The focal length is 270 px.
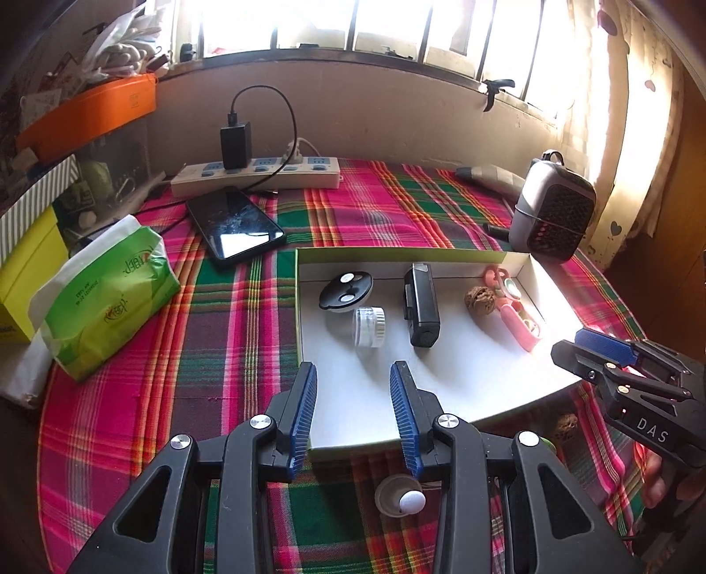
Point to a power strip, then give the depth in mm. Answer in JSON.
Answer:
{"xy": [256, 175], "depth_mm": 326}

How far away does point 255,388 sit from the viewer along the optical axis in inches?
6.24

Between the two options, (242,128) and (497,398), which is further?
(242,128)

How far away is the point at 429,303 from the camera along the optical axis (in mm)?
187

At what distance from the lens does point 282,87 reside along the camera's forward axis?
36.2cm

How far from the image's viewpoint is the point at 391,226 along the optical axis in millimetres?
300

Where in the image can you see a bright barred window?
[397, 22]

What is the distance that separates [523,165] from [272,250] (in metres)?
0.655

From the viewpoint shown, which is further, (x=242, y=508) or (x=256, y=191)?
(x=256, y=191)

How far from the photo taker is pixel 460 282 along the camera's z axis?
0.247 metres

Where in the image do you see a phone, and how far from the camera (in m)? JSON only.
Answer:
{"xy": [235, 225], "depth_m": 0.259}

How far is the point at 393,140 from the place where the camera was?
472mm

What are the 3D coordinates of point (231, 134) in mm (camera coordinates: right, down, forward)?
(-165, -227, 293)

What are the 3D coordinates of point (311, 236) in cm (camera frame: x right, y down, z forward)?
(-4.3, -6.6, 27.1)

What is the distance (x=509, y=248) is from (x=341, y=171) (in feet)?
0.945

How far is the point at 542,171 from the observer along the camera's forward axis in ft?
0.752

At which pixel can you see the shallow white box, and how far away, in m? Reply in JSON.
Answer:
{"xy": [441, 379], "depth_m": 0.177}

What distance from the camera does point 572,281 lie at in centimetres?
29.1

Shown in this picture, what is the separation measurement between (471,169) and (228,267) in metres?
0.470

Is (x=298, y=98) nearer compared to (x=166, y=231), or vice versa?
(x=166, y=231)

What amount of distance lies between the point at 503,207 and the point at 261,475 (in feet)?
1.693
